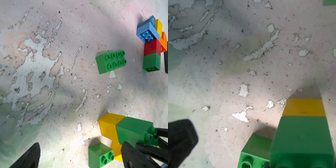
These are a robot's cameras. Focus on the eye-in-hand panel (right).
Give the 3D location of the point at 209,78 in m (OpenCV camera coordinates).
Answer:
(-0.037, -0.005, 0.176)

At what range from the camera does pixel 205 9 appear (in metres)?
0.165

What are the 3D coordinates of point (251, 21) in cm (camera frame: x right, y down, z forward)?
(0.1, -5.1, 15.4)

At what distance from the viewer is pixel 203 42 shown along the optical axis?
0.563 feet

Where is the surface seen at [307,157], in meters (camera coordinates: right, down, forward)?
(0.026, 0.031, 0.076)

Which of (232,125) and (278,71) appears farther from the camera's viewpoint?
(232,125)

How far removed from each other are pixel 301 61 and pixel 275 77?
1.09 inches

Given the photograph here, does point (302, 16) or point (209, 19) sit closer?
point (302, 16)

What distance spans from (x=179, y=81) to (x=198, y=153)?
70 mm

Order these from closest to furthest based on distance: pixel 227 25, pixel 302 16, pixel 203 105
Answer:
pixel 302 16 → pixel 227 25 → pixel 203 105

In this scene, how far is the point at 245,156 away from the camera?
148 mm

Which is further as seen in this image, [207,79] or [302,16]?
[207,79]

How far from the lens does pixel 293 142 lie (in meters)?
0.085

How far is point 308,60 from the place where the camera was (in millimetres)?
144

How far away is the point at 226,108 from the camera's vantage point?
17.7cm

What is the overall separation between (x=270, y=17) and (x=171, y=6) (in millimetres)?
90

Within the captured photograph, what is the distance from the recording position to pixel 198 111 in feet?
0.614

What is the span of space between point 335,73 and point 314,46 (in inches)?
1.15

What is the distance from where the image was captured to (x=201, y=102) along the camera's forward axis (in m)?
0.184

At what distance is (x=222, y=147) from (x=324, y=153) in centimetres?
13.2

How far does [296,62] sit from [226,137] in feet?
0.323

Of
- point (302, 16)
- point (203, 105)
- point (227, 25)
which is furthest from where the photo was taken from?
point (203, 105)

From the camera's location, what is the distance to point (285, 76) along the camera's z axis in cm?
15.3
